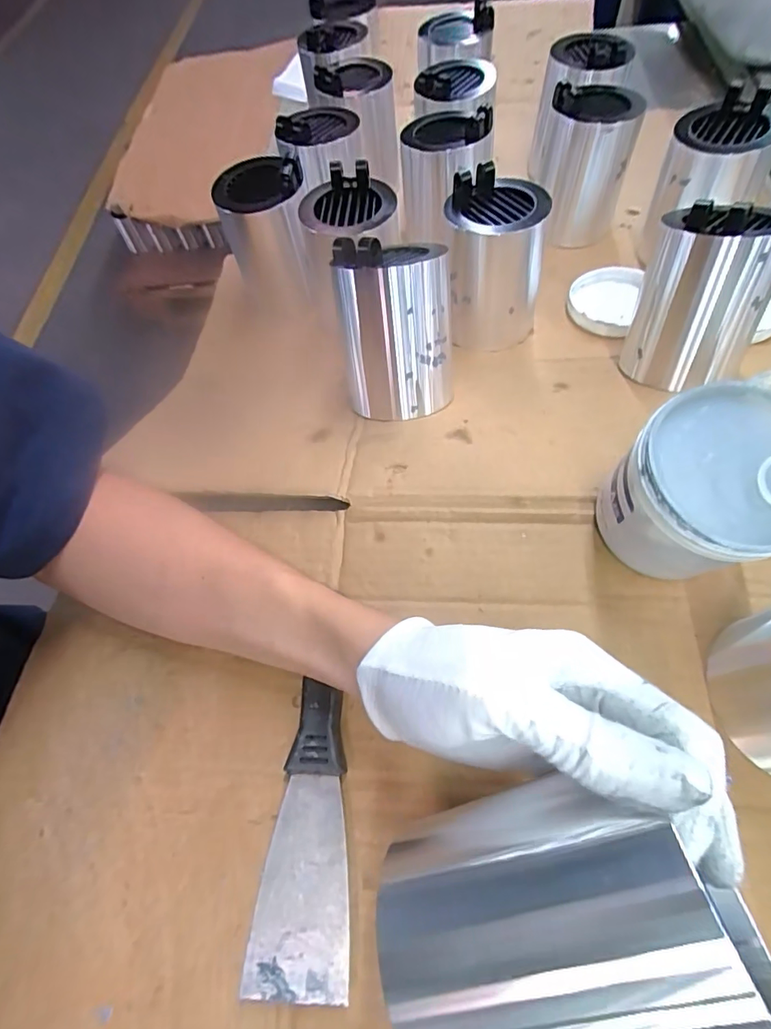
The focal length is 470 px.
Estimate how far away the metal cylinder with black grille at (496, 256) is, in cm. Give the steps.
Edges: (491, 161), (463, 347)
Actual size ≈ 16.8 cm
Size in the image = √((491 − 463)² + (347 − 161)²) = 188 px
Depth = focal length × actual size / size in the image = 470 × 16.8 / 188 = 42.0 cm
